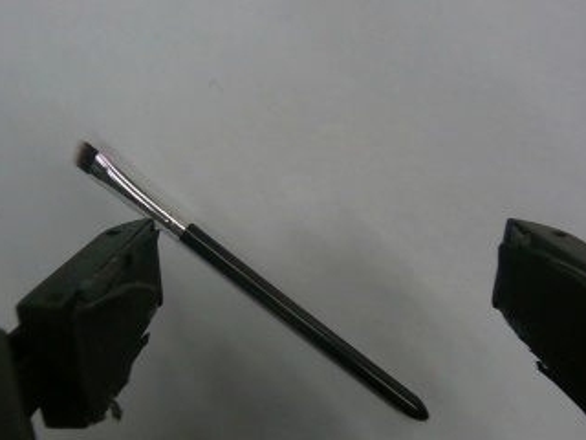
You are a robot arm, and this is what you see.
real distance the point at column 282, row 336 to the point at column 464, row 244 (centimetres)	7.4
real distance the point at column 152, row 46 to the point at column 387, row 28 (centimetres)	8.9
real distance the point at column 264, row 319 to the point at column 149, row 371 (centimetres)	4.4
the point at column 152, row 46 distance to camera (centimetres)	14.7
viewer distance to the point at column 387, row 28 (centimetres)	15.2
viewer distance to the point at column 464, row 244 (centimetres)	14.6
